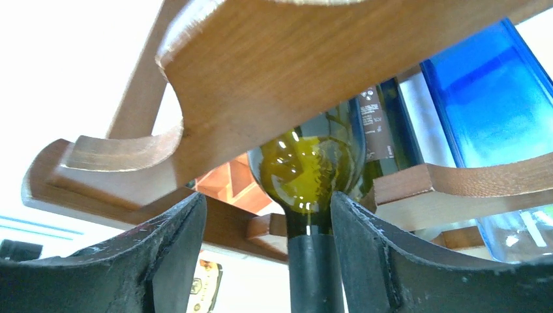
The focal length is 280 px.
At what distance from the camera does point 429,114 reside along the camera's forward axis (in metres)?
0.297

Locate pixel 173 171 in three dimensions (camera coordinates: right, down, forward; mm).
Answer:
(-38, 5, 103)

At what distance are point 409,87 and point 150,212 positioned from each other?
305mm

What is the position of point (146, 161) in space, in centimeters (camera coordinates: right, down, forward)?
(-4.7, 0.1, 10.2)

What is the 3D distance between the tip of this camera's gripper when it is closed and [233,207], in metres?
0.047

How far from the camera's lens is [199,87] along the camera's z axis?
6.8 cm

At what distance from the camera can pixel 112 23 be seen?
0.441 m

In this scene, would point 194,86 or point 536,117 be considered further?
point 536,117

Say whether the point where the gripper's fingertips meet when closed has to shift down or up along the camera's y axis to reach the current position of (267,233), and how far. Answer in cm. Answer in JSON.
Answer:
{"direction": "down", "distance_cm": 2.6}

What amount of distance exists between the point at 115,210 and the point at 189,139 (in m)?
0.075

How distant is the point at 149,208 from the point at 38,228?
2.605 feet

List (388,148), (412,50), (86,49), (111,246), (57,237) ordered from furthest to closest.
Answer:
(57,237) → (86,49) → (388,148) → (111,246) → (412,50)

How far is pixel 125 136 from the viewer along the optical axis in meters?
0.151

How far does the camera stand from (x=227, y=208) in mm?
184

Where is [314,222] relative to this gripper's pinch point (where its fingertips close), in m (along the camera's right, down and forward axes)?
(0.023, 0.012, -0.008)

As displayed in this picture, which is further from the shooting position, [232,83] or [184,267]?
[184,267]

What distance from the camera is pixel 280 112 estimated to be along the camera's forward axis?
7.4 centimetres

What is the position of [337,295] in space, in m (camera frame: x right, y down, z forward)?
(0.029, 0.065, 0.132)

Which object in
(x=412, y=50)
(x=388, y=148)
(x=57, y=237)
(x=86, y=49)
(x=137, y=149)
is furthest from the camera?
(x=57, y=237)

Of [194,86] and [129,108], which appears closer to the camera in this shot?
[194,86]

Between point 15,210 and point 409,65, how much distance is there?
0.919 metres

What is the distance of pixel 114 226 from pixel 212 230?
0.173 feet

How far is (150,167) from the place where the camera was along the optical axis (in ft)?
0.331

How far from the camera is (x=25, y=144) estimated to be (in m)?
0.559

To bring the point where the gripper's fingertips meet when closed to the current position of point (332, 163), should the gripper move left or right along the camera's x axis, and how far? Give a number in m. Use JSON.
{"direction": "right", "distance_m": 0.031}

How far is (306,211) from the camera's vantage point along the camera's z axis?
14.1cm
